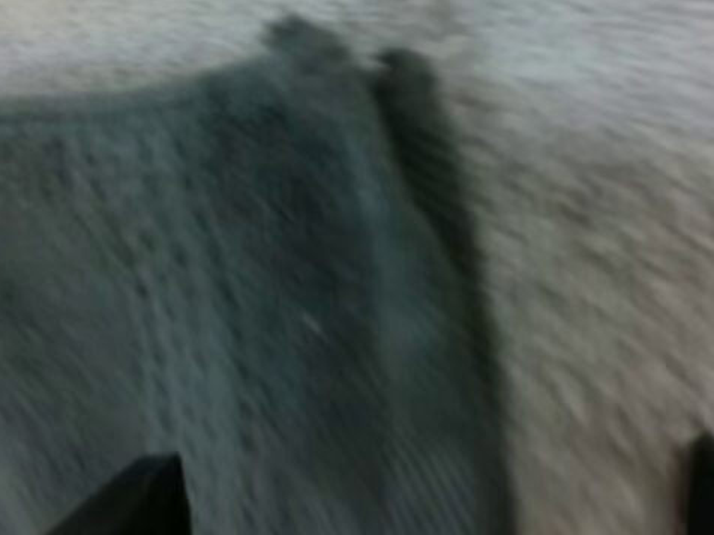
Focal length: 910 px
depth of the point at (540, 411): 12cm.
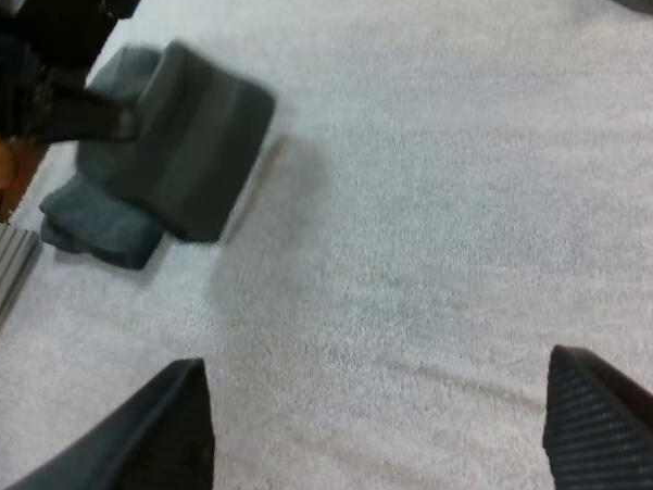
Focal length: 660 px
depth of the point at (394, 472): 43cm.
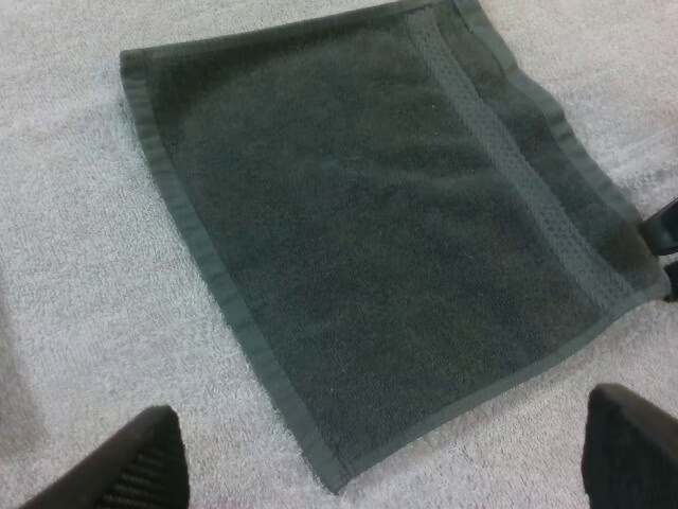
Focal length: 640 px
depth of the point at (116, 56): 40cm.
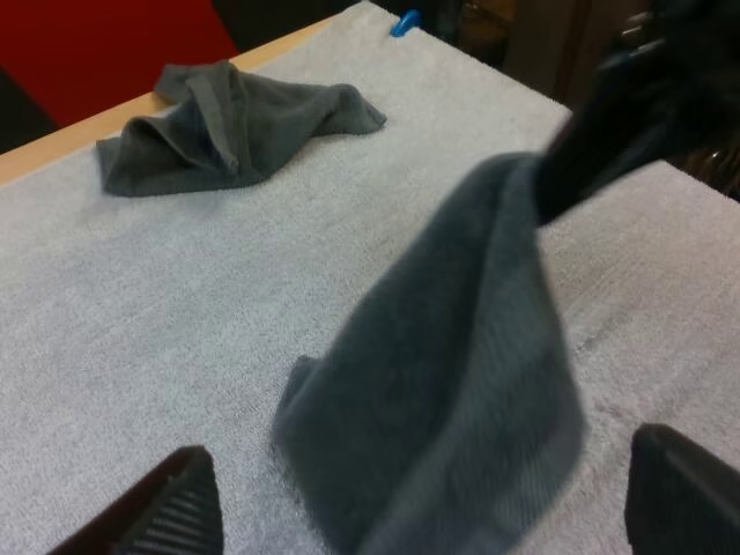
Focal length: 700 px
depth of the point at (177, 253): 52cm.
